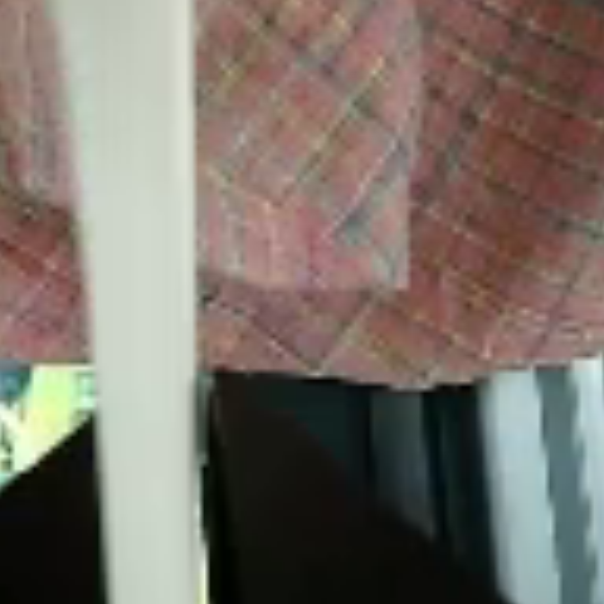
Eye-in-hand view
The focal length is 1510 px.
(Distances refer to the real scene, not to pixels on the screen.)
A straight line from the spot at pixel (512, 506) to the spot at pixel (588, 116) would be 9 centimeters long.
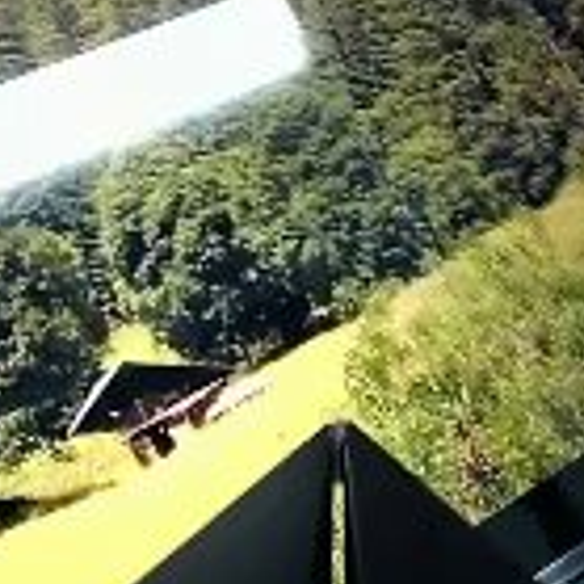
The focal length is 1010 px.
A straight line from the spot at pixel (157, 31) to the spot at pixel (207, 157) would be 8 centimeters long.
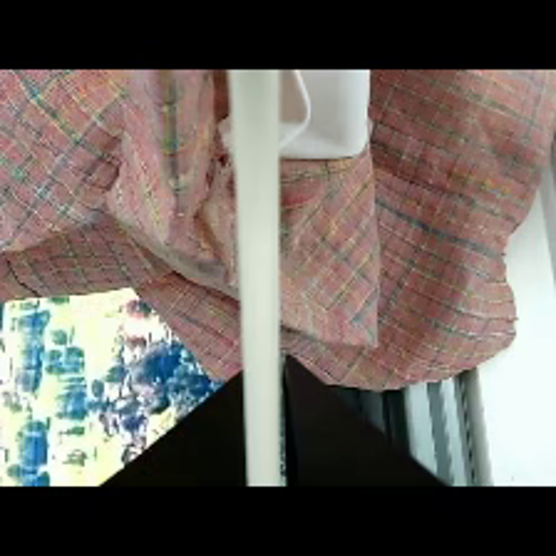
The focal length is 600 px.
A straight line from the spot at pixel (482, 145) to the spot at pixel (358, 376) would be 14 centimeters long.
